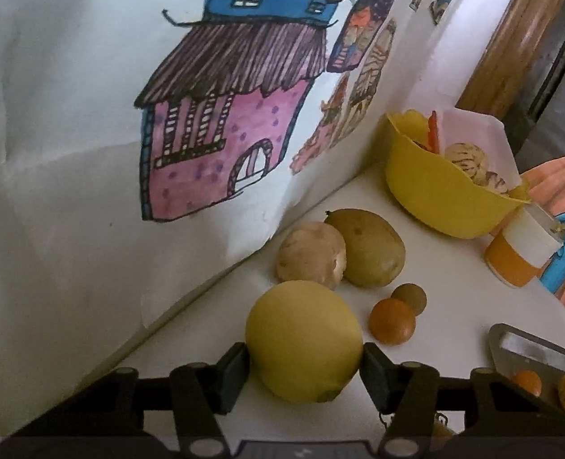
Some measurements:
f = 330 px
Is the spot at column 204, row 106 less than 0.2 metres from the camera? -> yes
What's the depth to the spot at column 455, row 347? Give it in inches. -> 9.1 inches from the camera.
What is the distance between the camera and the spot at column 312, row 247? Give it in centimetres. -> Roughly 19.8 centimetres.
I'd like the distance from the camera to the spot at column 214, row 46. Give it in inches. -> Close to 3.1 inches.
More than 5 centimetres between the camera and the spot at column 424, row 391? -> yes
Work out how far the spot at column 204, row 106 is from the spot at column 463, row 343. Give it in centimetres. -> 26.2 centimetres
